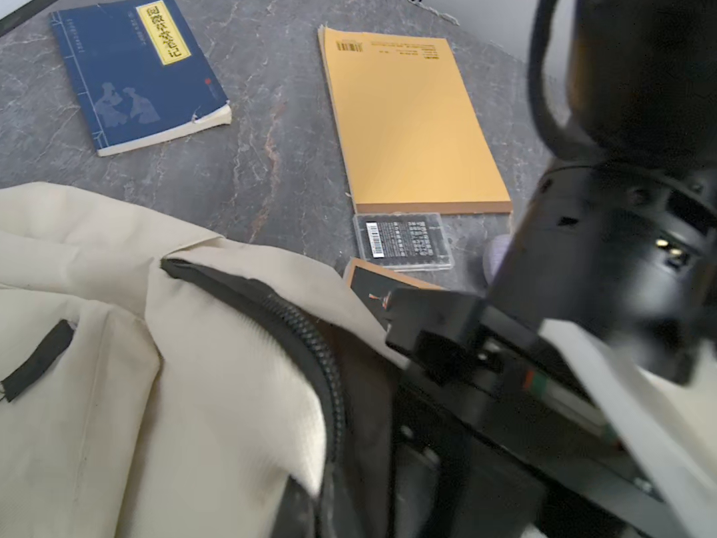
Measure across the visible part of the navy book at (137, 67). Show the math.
Real size: about 12.8 cm
Edges: (74, 91), (198, 46)
Size in pixels = sqrt((198 - 74)^2 + (91 - 46)^2) = 132 px
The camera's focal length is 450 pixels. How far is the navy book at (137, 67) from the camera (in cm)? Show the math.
Depth = focal length * real size / size in pixels = 450 * 12.8 / 132 = 43.6 cm
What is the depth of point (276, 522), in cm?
7.7
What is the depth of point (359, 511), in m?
0.122
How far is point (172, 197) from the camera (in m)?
0.405
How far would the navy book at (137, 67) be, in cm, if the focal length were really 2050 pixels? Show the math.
Depth = focal length * real size / size in pixels = 2050 * 12.8 / 132 = 198.8 cm
